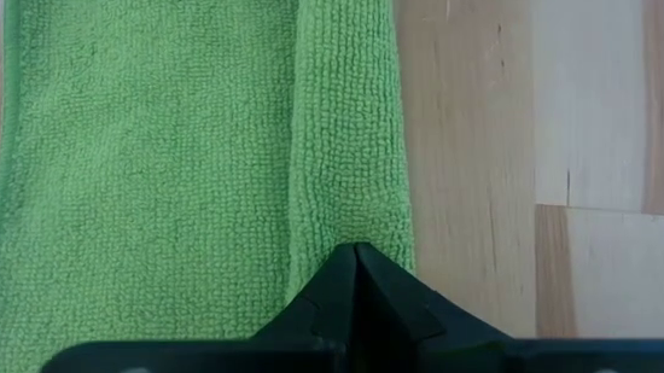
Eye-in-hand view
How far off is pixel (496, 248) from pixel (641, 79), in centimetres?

6.7 centimetres

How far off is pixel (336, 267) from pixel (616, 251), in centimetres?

7.8 centimetres

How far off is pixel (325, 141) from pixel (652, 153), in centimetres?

9.2 centimetres

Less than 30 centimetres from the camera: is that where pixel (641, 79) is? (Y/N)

Y

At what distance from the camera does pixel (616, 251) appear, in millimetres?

107 millimetres

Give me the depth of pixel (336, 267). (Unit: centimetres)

8.8 centimetres

